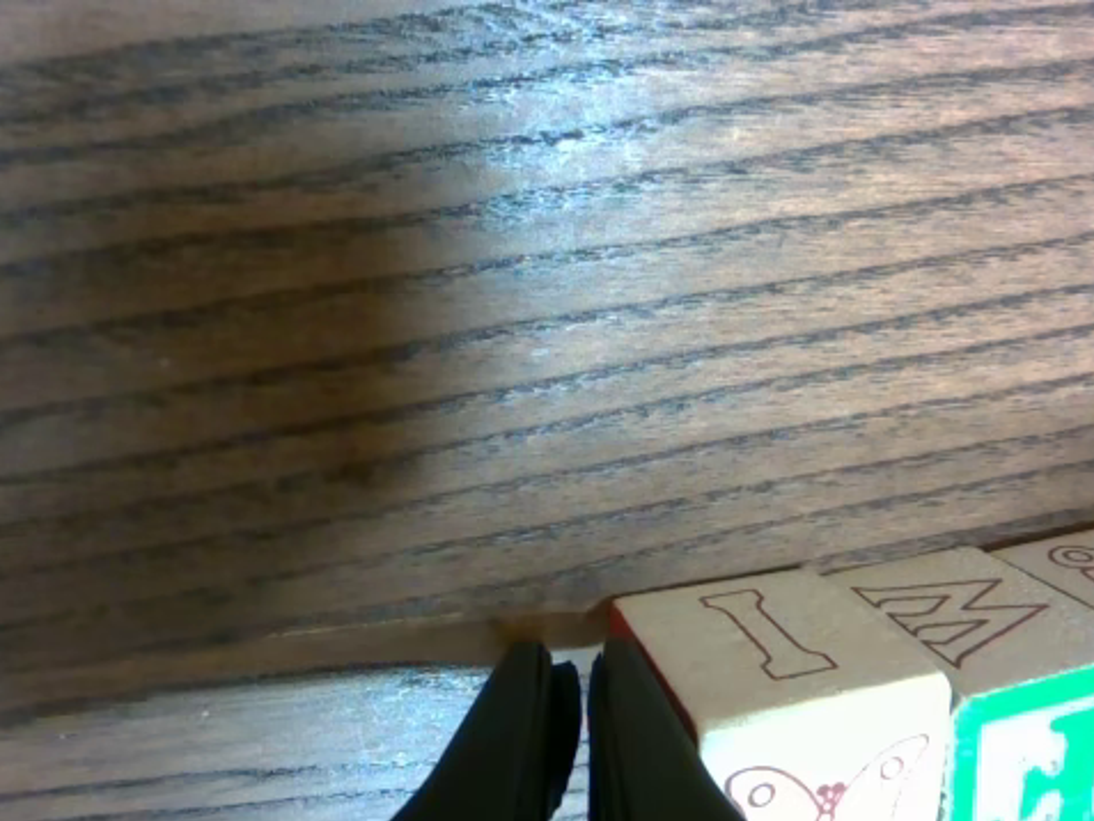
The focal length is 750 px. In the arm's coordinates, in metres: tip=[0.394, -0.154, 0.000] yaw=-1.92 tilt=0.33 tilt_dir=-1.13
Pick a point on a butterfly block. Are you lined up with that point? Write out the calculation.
Butterfly block: at (813, 700)
Going straight down, the gripper lands at: (533, 649)
Offset right in the picture ≈ 0.024 m
Offset up in the picture ≈ 0.008 m (measured in the arm's xy plane; from this camera angle, the point appears below the landing spot)
Picture right, in the arm's axes = (cos(yaw), sin(yaw)) = (cos(-1.92), sin(-1.92)) = (-0.342, -0.940)
Picture up, in the arm's axes = (-sin(yaw), cos(yaw)) = (0.940, -0.342)
Move = offset right × picture right + offset up × picture up = 0.024 × (-0.342, -0.940) + 0.008 × (0.940, -0.342) = (-0.001, -0.025) m
New position = tip + move = (0.394, -0.154) + (-0.001, -0.025) = (0.393, -0.179) m
Length of the move = √((-0.001)² + (-0.025)²) = 0.025 m
Lined up (within 0.02 m)? 0.025 ≥ 0.02, so no
